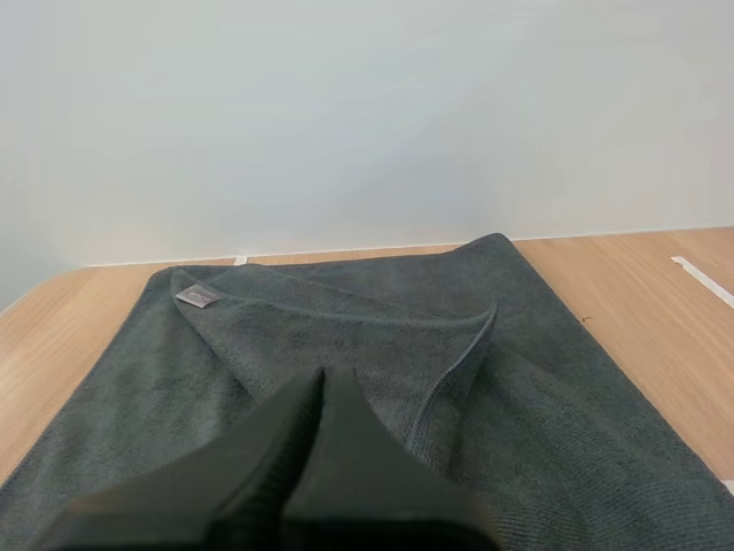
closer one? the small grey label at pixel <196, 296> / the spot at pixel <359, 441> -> the spot at pixel <359, 441>
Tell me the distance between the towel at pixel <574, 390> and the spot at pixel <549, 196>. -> approximately 24.4 cm
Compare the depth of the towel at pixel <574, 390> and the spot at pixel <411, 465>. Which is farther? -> the towel at pixel <574, 390>
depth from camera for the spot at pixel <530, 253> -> approximately 46.6 cm
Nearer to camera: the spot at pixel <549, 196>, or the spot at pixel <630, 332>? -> the spot at pixel <630, 332>
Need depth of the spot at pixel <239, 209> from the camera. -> approximately 47.0 cm
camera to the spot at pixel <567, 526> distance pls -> approximately 21.6 cm
